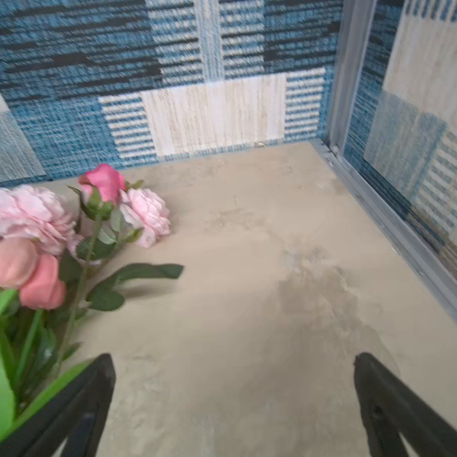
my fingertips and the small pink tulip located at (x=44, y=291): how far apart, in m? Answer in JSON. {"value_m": 0.210}
